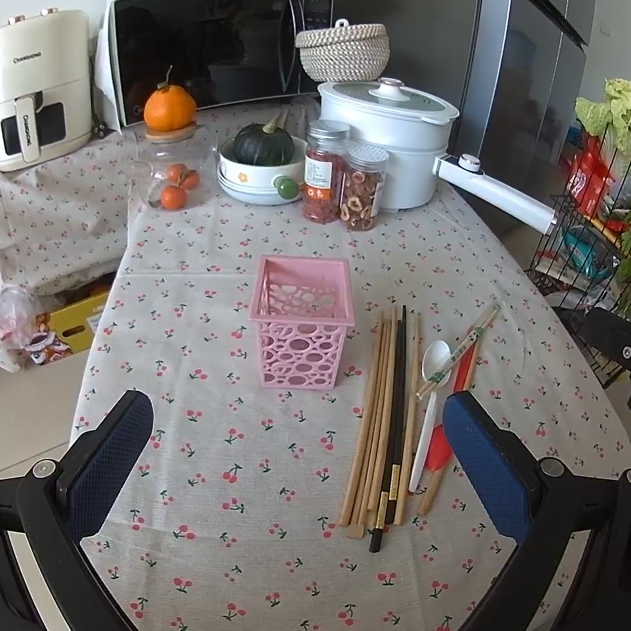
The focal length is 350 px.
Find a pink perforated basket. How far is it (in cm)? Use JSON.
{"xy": [289, 342], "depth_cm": 27.1}
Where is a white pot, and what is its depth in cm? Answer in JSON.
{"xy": [409, 122], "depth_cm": 42.8}
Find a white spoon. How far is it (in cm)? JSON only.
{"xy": [438, 352], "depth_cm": 35.0}
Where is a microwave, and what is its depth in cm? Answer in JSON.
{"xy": [224, 38], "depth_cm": 50.4}
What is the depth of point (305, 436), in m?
0.284
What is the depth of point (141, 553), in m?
0.192
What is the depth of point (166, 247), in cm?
45.8
